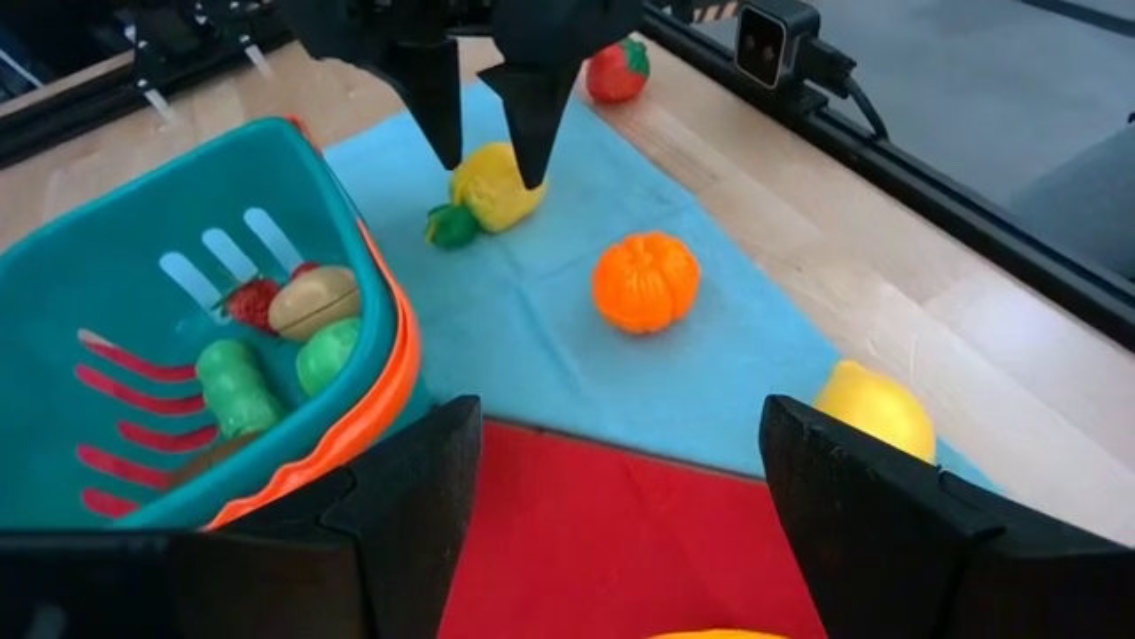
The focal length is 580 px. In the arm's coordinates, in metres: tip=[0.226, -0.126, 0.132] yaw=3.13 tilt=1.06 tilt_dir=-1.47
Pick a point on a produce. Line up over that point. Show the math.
Produce: at (648, 272)
Going straight down, the gripper lands at: (675, 611)
Error right in the image ≈ 0.004 m
Error up in the image ≈ 0.138 m
Image right, in the arm's axes = (cos(yaw), sin(yaw)) = (cos(3.13), sin(3.13)) = (-1.000, 0.012)
Image up, in the arm's axes = (-sin(yaw), cos(yaw)) = (-0.012, -1.000)
Move = error right * image right + error up * image up = 0.004 * (-1.000, 0.012) + 0.138 * (-0.012, -1.000) = (-0.006, -0.138) m
New position = tip + move = (0.226, -0.126) + (-0.006, -0.138) = (0.220, -0.264) m
Length of the move = sqrt((-0.006)^2 + (-0.138)^2) = 0.138 m
Lined up already (within 0.02 m)? 0.138 >= 0.02, so no
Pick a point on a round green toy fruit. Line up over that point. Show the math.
Round green toy fruit: at (325, 354)
Going straight down, the gripper lands at: (675, 611)
Error right in the image ≈ -0.146 m
Error up in the image ≈ 0.104 m
Image right, in the arm's axes = (cos(yaw), sin(yaw)) = (cos(3.13), sin(3.13)) = (-1.000, 0.012)
Image up, in the arm's axes = (-sin(yaw), cos(yaw)) = (-0.012, -1.000)
Move = error right * image right + error up * image up = -0.146 * (-1.000, 0.012) + 0.104 * (-0.012, -1.000) = (0.145, -0.106) m
New position = tip + move = (0.226, -0.126) + (0.145, -0.106) = (0.371, -0.232) m
Length of the move = sqrt(0.145^2 + (-0.106)^2) = 0.180 m
Lined up already (within 0.02 m)? 0.180 >= 0.02, so no
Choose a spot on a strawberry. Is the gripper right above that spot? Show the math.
Strawberry: at (245, 302)
Going straight down, the gripper lands at: (675, 611)
Error right in the image ≈ -0.229 m
Error up in the image ≈ 0.169 m
Image right, in the arm's axes = (cos(yaw), sin(yaw)) = (cos(3.13), sin(3.13)) = (-1.000, 0.012)
Image up, in the arm's axes = (-sin(yaw), cos(yaw)) = (-0.012, -1.000)
Move = error right * image right + error up * image up = -0.229 * (-1.000, 0.012) + 0.169 * (-0.012, -1.000) = (0.227, -0.172) m
New position = tip + move = (0.226, -0.126) + (0.227, -0.172) = (0.453, -0.298) m
Length of the move = sqrt(0.227^2 + (-0.172)^2) = 0.285 m
Lined up (within 0.02 m)? 0.285 >= 0.02, so no
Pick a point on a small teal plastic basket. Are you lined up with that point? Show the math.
Small teal plastic basket: at (116, 277)
Going straight down, the gripper lands at: (675, 611)
Error right in the image ≈ -0.290 m
Error up in the image ≈ 0.171 m
Image right, in the arm's axes = (cos(yaw), sin(yaw)) = (cos(3.13), sin(3.13)) = (-1.000, 0.012)
Image up, in the arm's axes = (-sin(yaw), cos(yaw)) = (-0.012, -1.000)
Move = error right * image right + error up * image up = -0.290 * (-1.000, 0.012) + 0.171 * (-0.012, -1.000) = (0.288, -0.174) m
New position = tip + move = (0.226, -0.126) + (0.288, -0.174) = (0.514, -0.300) m
Length of the move = sqrt(0.288^2 + (-0.174)^2) = 0.336 m
Lined up (within 0.02 m)? 0.336 >= 0.02, so no
